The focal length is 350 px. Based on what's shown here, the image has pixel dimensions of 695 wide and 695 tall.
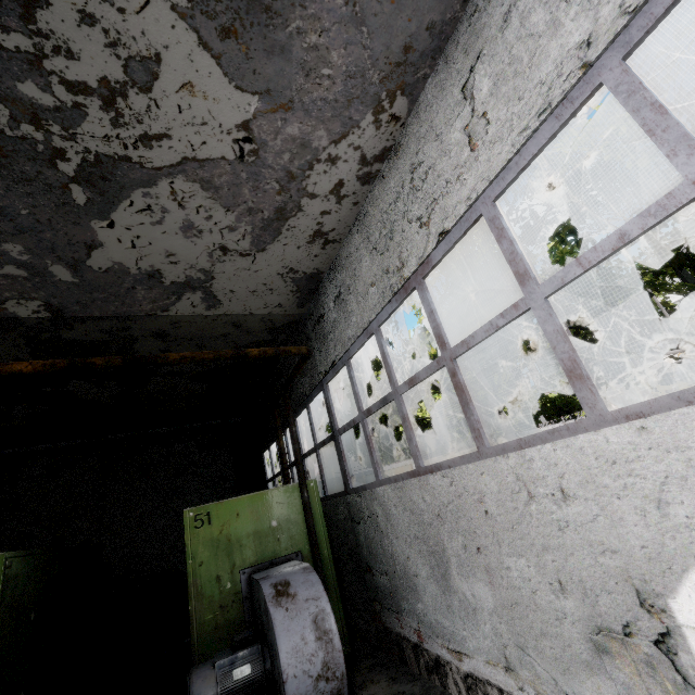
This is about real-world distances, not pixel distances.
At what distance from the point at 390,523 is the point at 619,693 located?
323 cm

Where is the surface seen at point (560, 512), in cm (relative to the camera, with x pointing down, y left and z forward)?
(144, -187, 305)

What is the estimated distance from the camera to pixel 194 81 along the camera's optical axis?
3.67 metres

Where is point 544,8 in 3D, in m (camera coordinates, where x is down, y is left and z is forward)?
(-2.86, -1.66, 2.93)

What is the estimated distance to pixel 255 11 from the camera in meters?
3.28

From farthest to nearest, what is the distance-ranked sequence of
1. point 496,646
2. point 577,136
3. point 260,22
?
1. point 577,136
2. point 496,646
3. point 260,22

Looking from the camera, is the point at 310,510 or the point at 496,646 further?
the point at 310,510

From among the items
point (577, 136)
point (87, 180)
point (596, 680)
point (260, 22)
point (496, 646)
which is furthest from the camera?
point (577, 136)

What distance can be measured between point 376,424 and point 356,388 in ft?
58.5

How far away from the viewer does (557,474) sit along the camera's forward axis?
3.05m

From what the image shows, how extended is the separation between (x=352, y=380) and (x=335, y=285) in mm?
1951

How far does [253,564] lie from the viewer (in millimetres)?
5000

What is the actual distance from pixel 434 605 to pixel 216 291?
641 centimetres

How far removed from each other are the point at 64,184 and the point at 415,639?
7830mm

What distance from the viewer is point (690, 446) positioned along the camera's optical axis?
225 cm

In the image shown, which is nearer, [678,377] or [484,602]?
[484,602]

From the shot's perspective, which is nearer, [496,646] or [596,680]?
[596,680]

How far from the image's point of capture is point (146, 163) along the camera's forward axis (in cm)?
432

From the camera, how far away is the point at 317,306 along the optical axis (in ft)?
25.9

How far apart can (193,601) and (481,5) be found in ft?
25.0

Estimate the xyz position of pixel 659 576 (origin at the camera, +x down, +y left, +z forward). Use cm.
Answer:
(160, -218, 243)

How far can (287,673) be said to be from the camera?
344cm

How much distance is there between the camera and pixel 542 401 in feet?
105
